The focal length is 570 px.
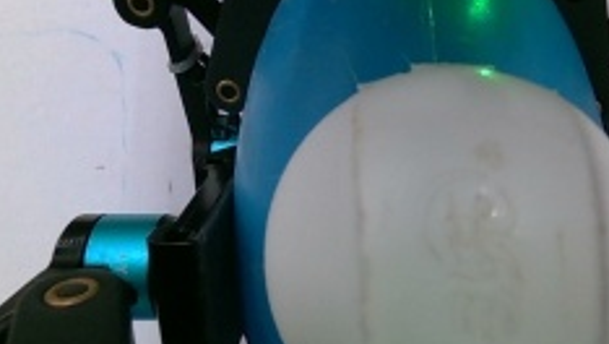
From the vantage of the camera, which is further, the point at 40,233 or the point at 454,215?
the point at 40,233

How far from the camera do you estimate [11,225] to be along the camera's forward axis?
31.8 cm

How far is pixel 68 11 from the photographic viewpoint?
32.3 centimetres

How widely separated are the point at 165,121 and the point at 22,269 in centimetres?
11.0

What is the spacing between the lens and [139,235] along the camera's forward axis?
0.284ft

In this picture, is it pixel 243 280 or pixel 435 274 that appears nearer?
pixel 435 274

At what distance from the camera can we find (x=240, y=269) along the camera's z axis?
3.49 inches

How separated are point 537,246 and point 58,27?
1.066 ft

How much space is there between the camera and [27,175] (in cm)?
31.9

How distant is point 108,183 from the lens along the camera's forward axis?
1.024 feet

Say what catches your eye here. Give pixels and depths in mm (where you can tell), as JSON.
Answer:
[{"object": "blue bottle", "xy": [394, 19]}, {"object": "white cap", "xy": [459, 280], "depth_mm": 51}]

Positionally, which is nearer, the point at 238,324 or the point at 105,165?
the point at 238,324

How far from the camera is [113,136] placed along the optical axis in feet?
1.03

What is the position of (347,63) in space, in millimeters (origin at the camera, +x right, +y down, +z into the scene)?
(6, -14, 76)

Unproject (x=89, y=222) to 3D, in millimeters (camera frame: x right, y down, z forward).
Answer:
(-32, 8, 90)

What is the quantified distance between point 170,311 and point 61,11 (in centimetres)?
28.9

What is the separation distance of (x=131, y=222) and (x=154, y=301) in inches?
0.57

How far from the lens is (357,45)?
0.249 feet
